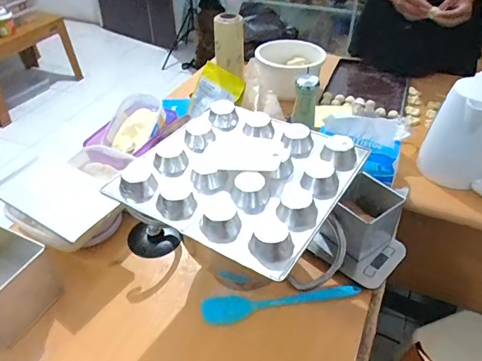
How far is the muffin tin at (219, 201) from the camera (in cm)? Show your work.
Edge pixels: (132, 160), (306, 249)
Physical span ≈ 30.0 cm
Span in pixels = sqrt((306 - 132)^2 + (249 - 160)^2) = 195 px
Focal length ≈ 400 px
Depth = focal length * physical span / span in pixels = 400 * 30.0 / 195 = 61.5 cm
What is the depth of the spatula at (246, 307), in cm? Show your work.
Edge pixels: (200, 309), (360, 293)
Physical span ≈ 27.3 cm
Span in pixels = sqrt((360 - 200)^2 + (309 - 293)^2) = 161 px
Depth = focal length * physical span / span in pixels = 400 * 27.3 / 161 = 67.8 cm
